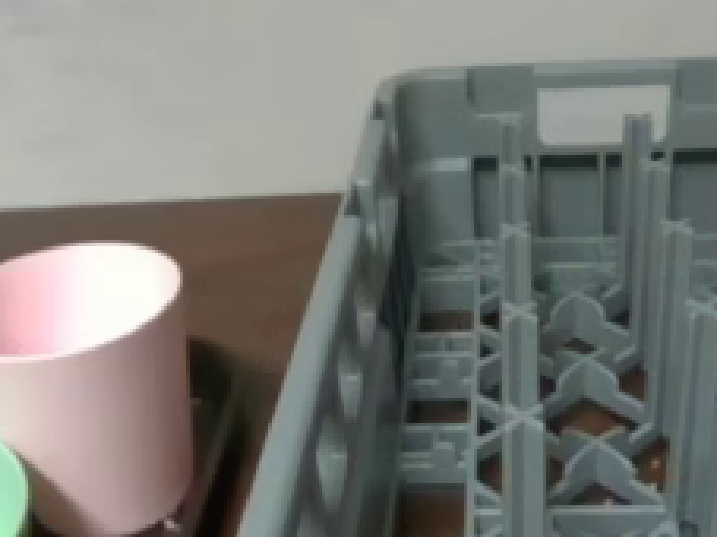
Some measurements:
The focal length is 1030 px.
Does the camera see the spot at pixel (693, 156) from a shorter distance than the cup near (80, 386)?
no
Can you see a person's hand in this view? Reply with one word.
No
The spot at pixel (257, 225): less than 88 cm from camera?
yes
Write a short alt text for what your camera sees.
A pink cup and part of a green item sit beside a grey plastic rack on a dark brown surface.
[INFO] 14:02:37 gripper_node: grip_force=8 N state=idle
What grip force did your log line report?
The log line reported a grip force of 8 N.
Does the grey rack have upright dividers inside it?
Yes, several upright dividers.
